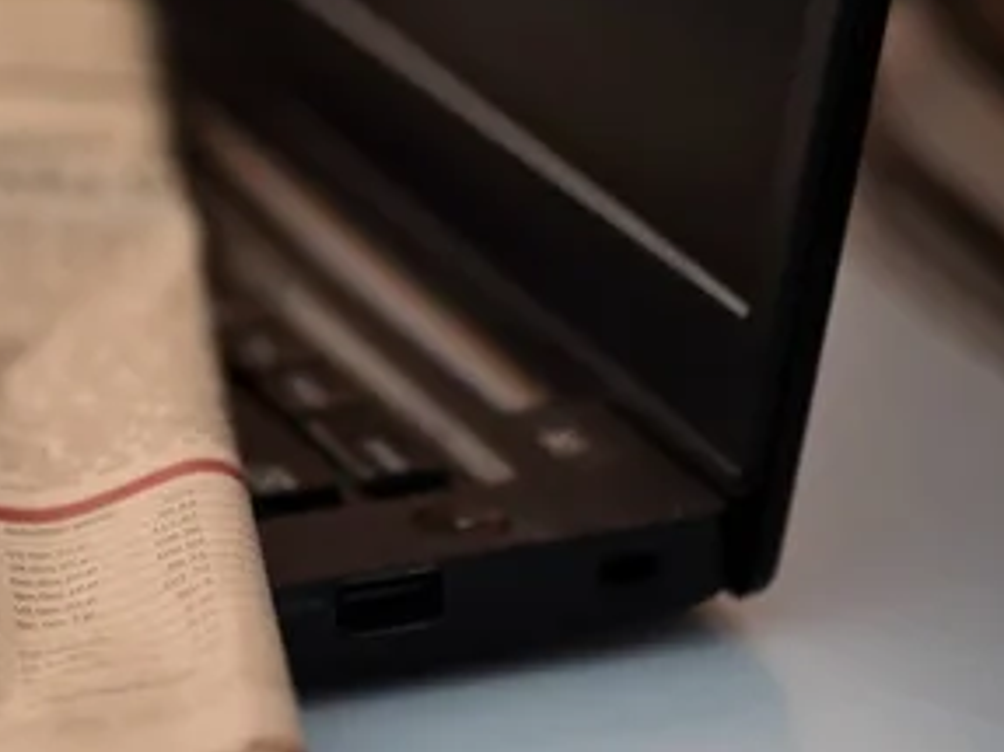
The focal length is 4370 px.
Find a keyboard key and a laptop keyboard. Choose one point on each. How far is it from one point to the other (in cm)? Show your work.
Keyboard key: pixel (376, 452), depth ~ 55.6 cm
Laptop keyboard: pixel (309, 421), depth ~ 56.5 cm
Difference across the image ~ 0.9 cm
Depth difference = 56.5 - 55.6 = 0.9 cm
Straight-line distance = sqrt(difference across the image**2 + depth difference**2) = sqrt(0.9**2 + 0.9**2) = 1.3 cm
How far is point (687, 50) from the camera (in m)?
0.542
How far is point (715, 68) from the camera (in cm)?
53.7
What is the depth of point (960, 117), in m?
0.663
